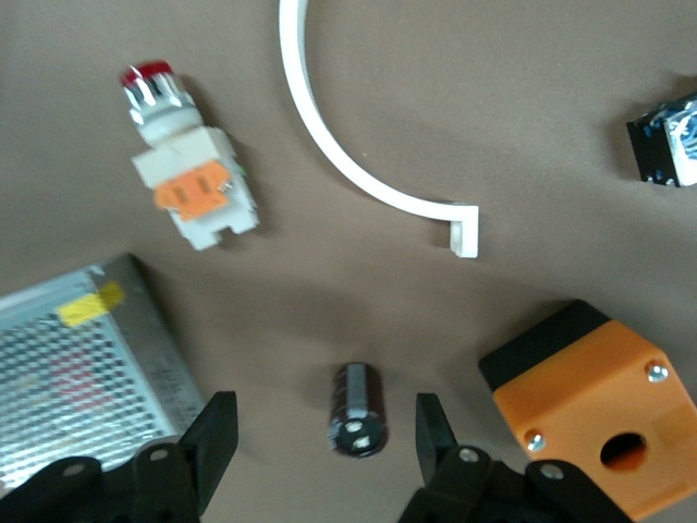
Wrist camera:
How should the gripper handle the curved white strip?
It should close gently across the narrow width of the strip, avoiding any force that might bend it.
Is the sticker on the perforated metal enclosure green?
No, the sticker on the perforated metal enclosure is yellow.
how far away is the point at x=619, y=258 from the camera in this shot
22.6 cm
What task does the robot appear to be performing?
The gripper appears to be positioned to pick up the small dark cylinder between its fingers from among the scattered parts.
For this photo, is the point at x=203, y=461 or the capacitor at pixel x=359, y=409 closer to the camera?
the point at x=203, y=461
